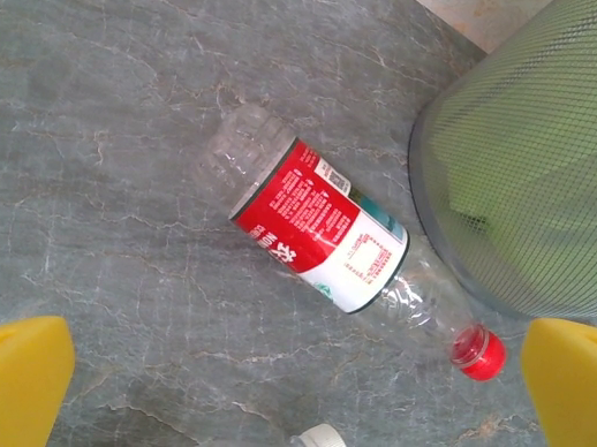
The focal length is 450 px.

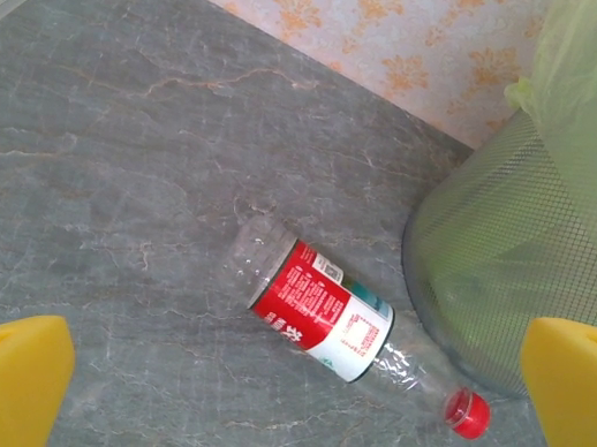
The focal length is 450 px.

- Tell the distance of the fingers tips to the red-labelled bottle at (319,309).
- About 22.8 cm.
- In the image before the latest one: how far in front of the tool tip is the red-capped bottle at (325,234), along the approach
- About 14.0 cm.
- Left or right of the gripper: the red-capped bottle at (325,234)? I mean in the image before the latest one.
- Right.
